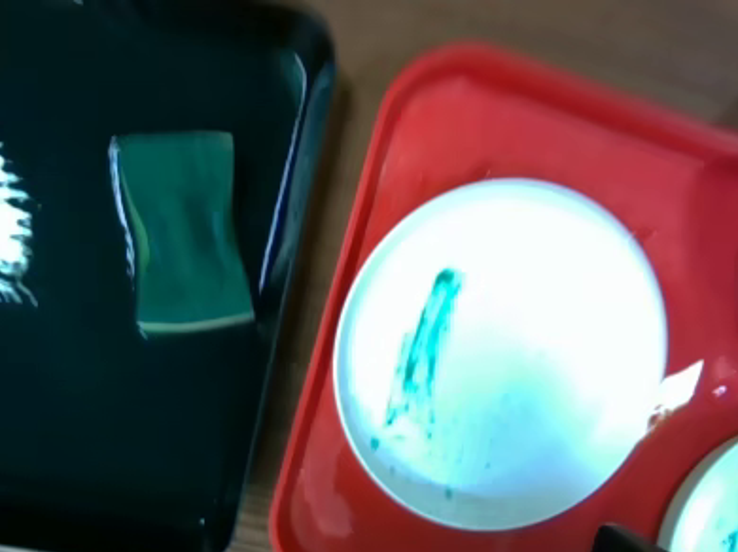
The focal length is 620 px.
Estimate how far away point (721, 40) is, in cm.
33.5
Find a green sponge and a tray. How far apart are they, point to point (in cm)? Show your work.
Green sponge: at (173, 169), depth: about 27.5 cm
Tray: at (489, 116), depth: about 32.0 cm
Offset across the image: about 16.2 cm
Depth offset = 32.0 - 27.5 = 4.5 cm
Distance = sqrt(offset across the image^2 + depth offset^2) = sqrt(16.2^2 + 4.5^2) = 16.8 cm
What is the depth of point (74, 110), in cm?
29.3
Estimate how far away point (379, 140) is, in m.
0.301
